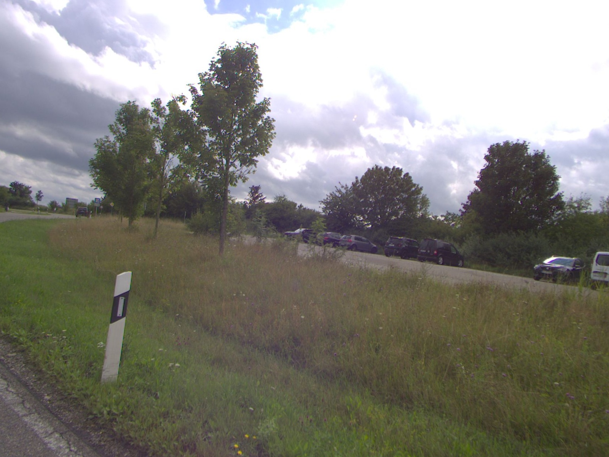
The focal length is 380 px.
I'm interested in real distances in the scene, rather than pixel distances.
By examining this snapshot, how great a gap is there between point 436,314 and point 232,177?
25.9ft

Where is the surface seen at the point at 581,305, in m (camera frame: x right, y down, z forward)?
(5.12, 1.37, 6.96)

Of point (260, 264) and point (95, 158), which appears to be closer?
point (260, 264)

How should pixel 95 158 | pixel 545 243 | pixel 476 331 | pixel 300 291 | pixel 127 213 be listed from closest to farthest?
1. pixel 476 331
2. pixel 300 291
3. pixel 95 158
4. pixel 127 213
5. pixel 545 243

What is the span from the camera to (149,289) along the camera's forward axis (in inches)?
323

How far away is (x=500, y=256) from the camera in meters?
27.6

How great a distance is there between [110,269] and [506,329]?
365 inches

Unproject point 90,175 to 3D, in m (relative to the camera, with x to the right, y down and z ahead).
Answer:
(-12.37, -2.92, 21.71)

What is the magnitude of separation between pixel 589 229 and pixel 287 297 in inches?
1276

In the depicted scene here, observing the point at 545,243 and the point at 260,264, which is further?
the point at 545,243

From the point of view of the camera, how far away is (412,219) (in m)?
42.3

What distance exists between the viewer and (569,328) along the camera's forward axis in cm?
583

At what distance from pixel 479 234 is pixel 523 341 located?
3134 cm

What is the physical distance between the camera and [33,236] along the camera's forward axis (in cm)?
1673

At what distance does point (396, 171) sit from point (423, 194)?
4037mm

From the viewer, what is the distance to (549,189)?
1319 inches

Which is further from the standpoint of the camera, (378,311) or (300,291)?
(300,291)

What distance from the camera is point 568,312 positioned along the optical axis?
645 cm

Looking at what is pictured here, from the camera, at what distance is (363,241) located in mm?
35392

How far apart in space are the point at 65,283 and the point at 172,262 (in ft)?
8.67

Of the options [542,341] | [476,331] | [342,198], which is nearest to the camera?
[542,341]

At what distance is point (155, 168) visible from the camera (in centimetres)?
1799

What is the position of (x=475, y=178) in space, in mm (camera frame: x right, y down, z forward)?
(15533, -4331, 34314)
